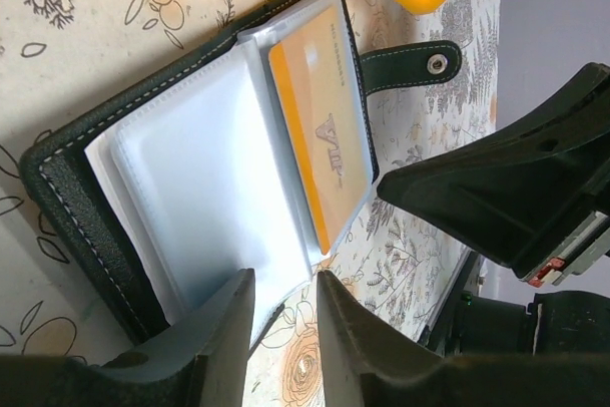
1. How far would the fingers have to move in a straight line to touch the card holder near (57,173)?
Options: 0.153 m | 0.024 m | 0.044 m | 0.082 m
0.082 m
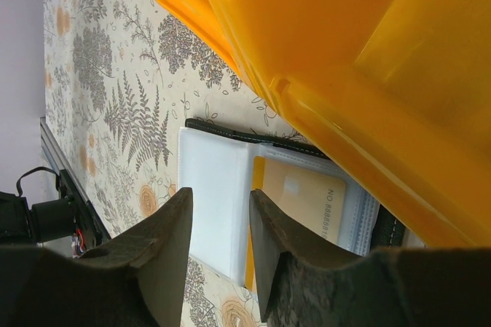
2. How far would the fingers have to move in a straight line to touch the yellow bin near (383,60)?
Options: 0.090 m | 0.183 m
0.090 m
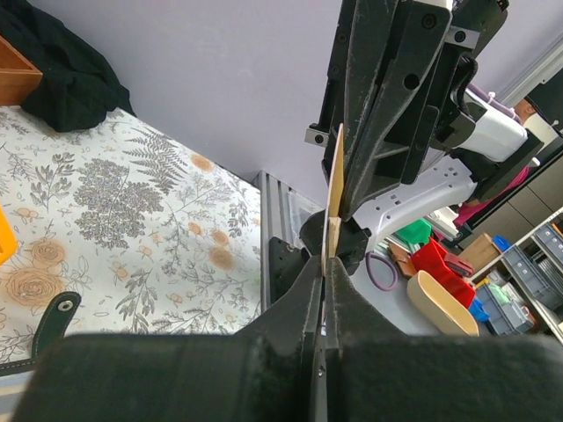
3. How far would the fingers have to move in a straight line to touch the card holder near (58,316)?
Options: 0.507 m | 0.958 m | 1.813 m | 0.268 m
0.268 m
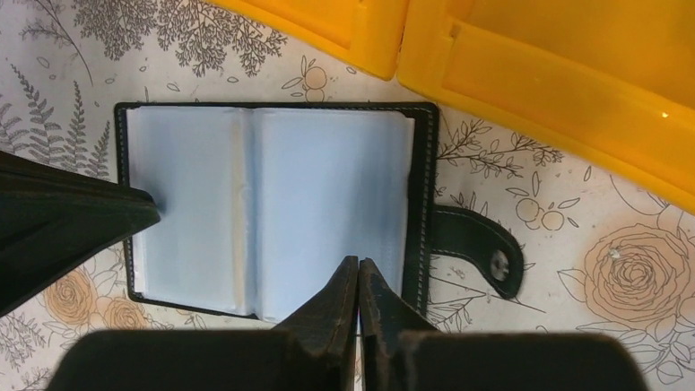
4. How far would the fingers have to move in a straight line to touch the card holder near (450,232)?
Options: 0.044 m | 0.082 m
0.044 m
